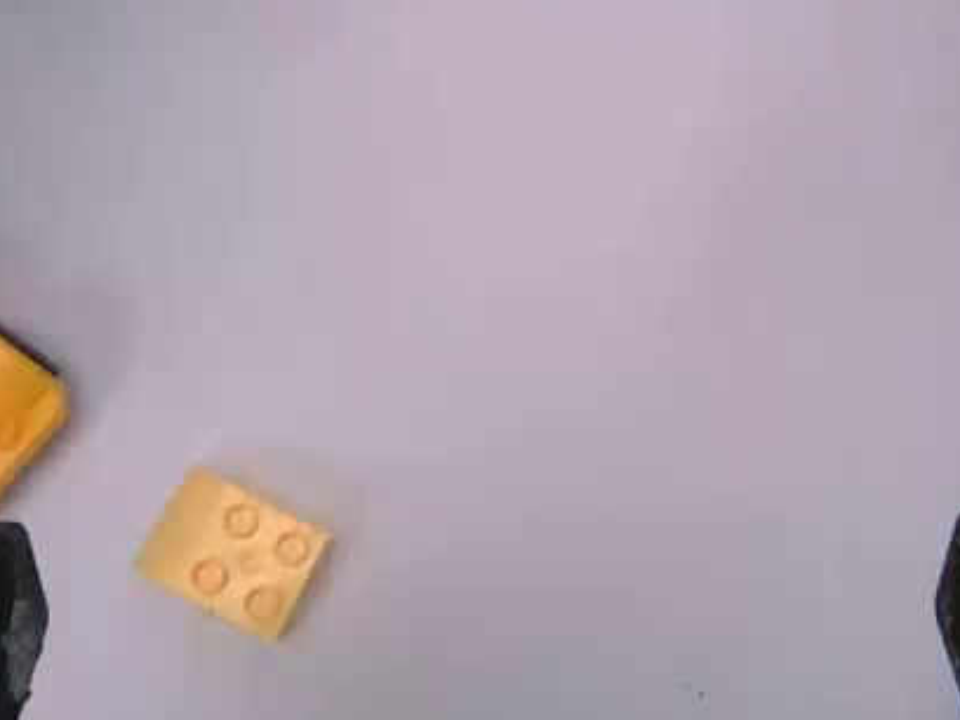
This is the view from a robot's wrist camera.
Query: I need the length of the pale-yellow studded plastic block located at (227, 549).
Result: roughly 4.4 cm
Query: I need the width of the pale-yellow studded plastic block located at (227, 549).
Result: roughly 3.1 cm
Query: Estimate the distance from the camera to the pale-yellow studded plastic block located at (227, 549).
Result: roughly 24.9 cm
